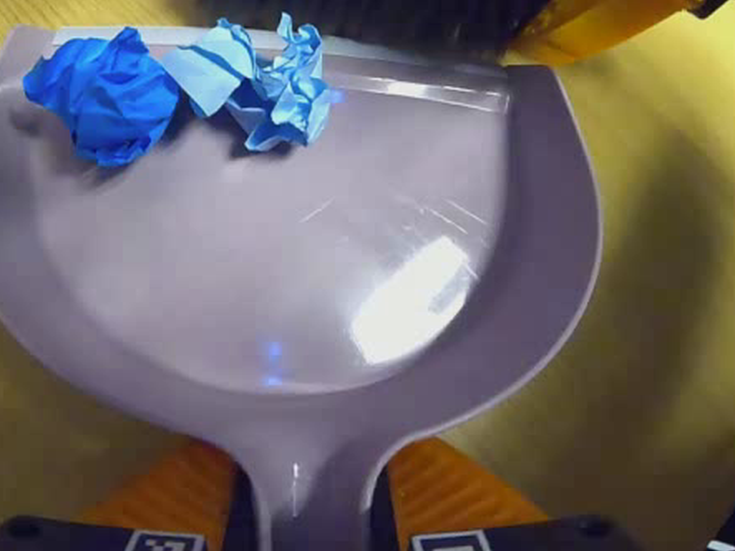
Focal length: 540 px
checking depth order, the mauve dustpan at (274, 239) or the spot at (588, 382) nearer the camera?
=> The nearer one is the mauve dustpan at (274, 239).
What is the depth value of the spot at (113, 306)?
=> Maybe 0.150 m.
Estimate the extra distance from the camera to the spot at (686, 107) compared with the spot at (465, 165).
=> 0.083 m, approximately.
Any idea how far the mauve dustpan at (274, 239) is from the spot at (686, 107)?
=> Around 0.273 m, point to point.
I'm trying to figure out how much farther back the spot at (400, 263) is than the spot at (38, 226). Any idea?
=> Close to 0.034 m.
